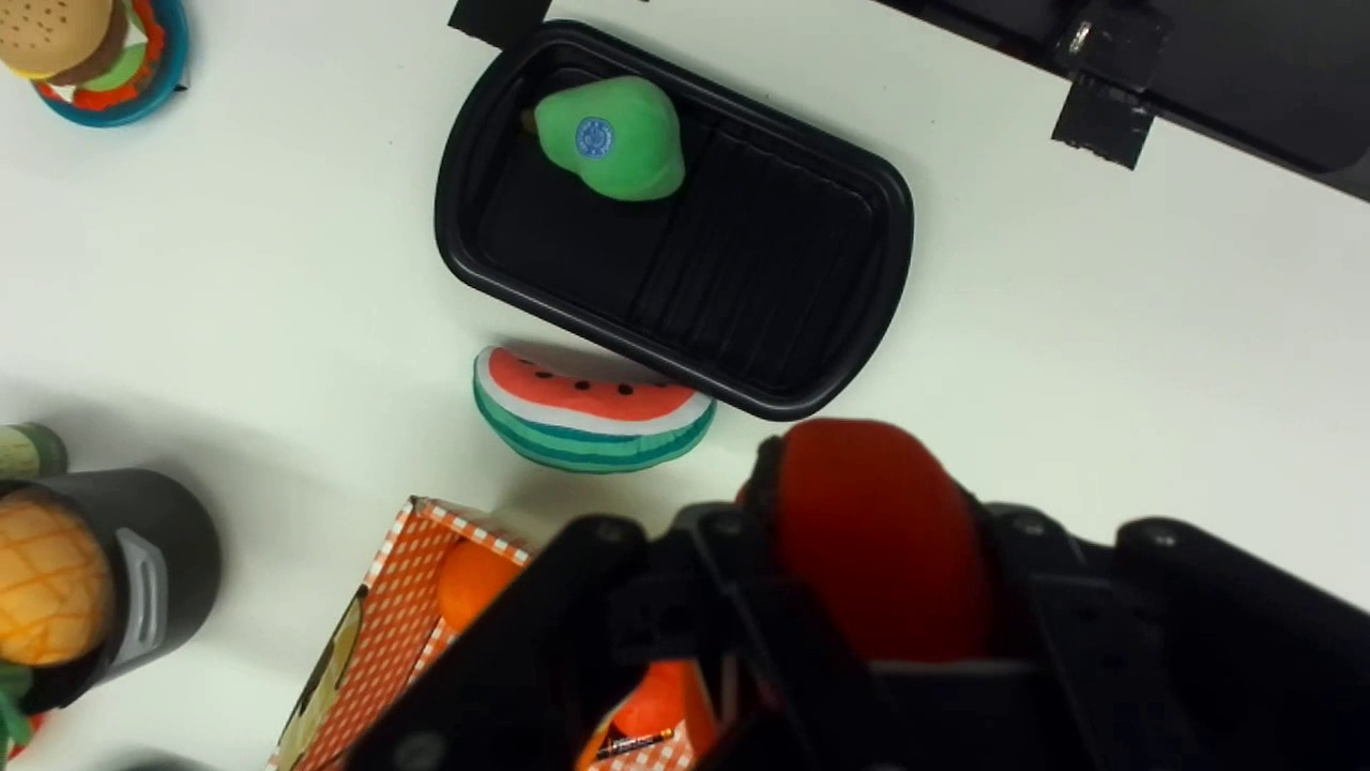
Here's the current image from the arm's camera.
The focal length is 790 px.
### How wide should I open the fingers to get around the green toy at (606, 124), in m?
0.072 m

### How wide should I open the fingers to get around the black tray, in m?
0.152 m

### If you measured straight from the black tray at (730, 282) to the green toy at (606, 124) with a ruler, what would you get, in m?
0.111 m

### Before I go further, how long is the black tray, in m?
0.258 m

### Estimate depth: the black tray. (in m)
0.445 m

